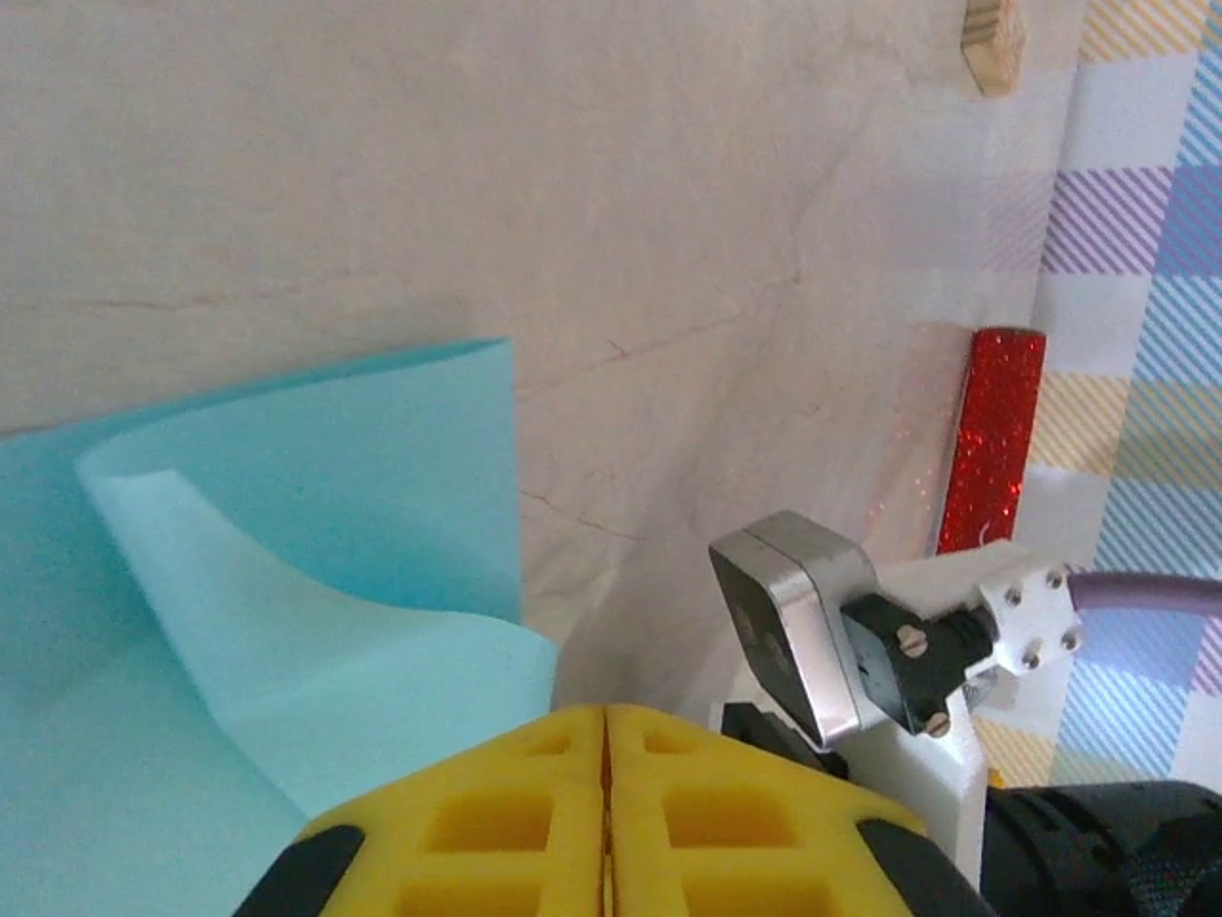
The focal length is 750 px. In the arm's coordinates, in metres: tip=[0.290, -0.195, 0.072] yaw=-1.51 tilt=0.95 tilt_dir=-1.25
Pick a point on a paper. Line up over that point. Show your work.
Paper: pixel (308, 524)
Going straight down, the gripper lands at: (369, 641)
Offset right in the picture ~ -0.003 m
Offset up in the picture ~ 0.019 m
Picture right, in the arm's axes = (cos(yaw), sin(yaw)) = (cos(-1.51), sin(-1.51)) = (0.061, -0.998)
Picture up, in the arm's axes = (-sin(yaw), cos(yaw)) = (0.998, 0.061)
Move = offset right * picture right + offset up * picture up = -0.003 * (0.061, -0.998) + 0.019 * (0.998, 0.061) = (0.019, 0.004) m
New position = tip + move = (0.290, -0.195) + (0.019, 0.004) = (0.309, -0.191) m
Length of the move = sqrt(0.019**2 + 0.004**2) = 0.019 m
Lined up before the move (within 0.02 m)? 0.019 < 0.02, so yes
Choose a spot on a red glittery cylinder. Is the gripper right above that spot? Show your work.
Red glittery cylinder: pixel (1007, 354)
Going straight down, the gripper lands at: (369, 641)
Offset right in the picture ~ 0.434 m
Offset up in the picture ~ 0.012 m
Picture right, in the arm's axes = (cos(yaw), sin(yaw)) = (cos(-1.51), sin(-1.51)) = (0.061, -0.998)
Picture up, in the arm's axes = (-sin(yaw), cos(yaw)) = (0.998, 0.061)
Move = offset right * picture right + offset up * picture up = 0.434 * (0.061, -0.998) + 0.012 * (0.998, 0.061) = (0.038, -0.432) m
New position = tip + move = (0.290, -0.195) + (0.038, -0.432) = (0.328, -0.627) m
Length of the move = sqrt(0.038**2 + (-0.432)**2) = 0.434 m
Lined up (within 0.02 m)? 0.434 >= 0.02, so no
